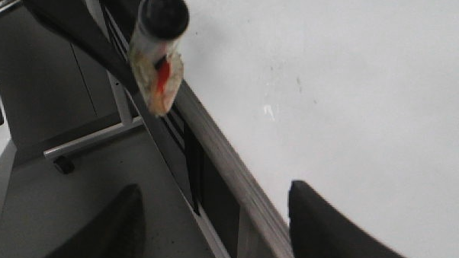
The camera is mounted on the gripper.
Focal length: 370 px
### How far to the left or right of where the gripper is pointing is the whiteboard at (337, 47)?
0.083 m right

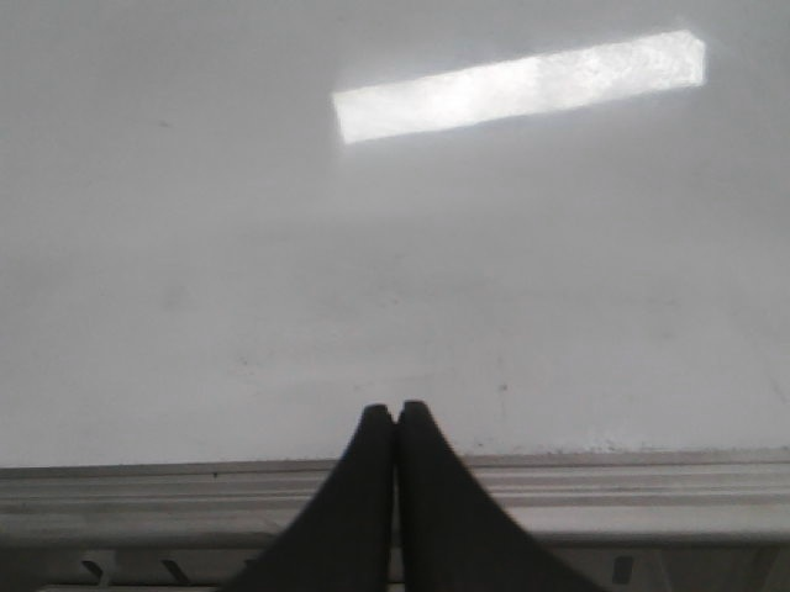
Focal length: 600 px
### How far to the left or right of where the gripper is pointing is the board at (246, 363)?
0.046 m left

